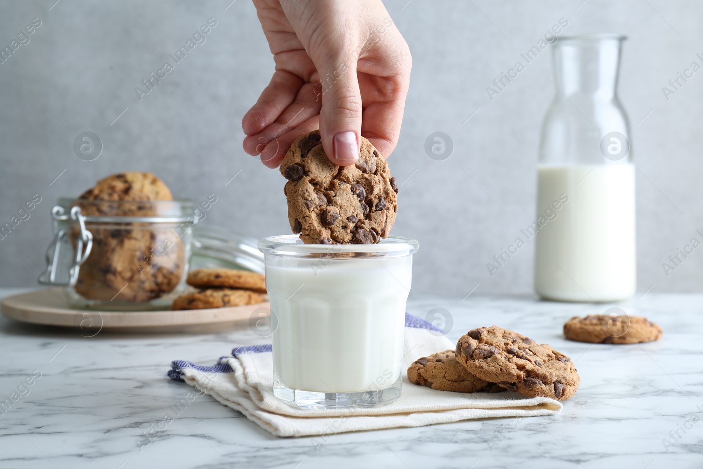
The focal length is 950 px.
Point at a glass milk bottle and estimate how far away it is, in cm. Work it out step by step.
Position in the image: (585, 178)
Opposite edges: (585, 300), (587, 36)
Apparent size = sqrt((587 - 585)**2 + (300 - 36)**2) = 264 px
Physical size ~ 21.2 cm
Depth = focal length * physical size / apparent size = 950 * 21.2 / 264 = 76.3 cm
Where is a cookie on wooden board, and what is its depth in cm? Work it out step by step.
Position in the image: (216, 299)
Opposite edges: (173, 302), (263, 296)
Apparent size = sqrt((263 - 173)**2 + (302 - 296)**2) = 90 px
Physical size ~ 6.3 cm
Depth = focal length * physical size / apparent size = 950 * 6.3 / 90 = 66.5 cm
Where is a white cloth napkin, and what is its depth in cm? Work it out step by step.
Position in the image: (407, 410)
Opposite edges: (168, 373), (559, 404)
Apparent size = sqrt((559 - 168)**2 + (404 - 373)**2) = 392 px
Physical size ~ 19.9 cm
Depth = focal length * physical size / apparent size = 950 * 19.9 / 392 = 48.2 cm
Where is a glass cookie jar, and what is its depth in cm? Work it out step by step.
Position in the image: (120, 252)
Opposite edges: (47, 259), (189, 246)
Apparent size = sqrt((189 - 47)**2 + (259 - 246)**2) = 143 px
Physical size ~ 10.0 cm
Depth = focal length * physical size / apparent size = 950 * 10.0 / 143 = 66.4 cm
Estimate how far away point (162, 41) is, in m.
0.875
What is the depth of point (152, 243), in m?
0.671
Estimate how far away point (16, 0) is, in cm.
86.2
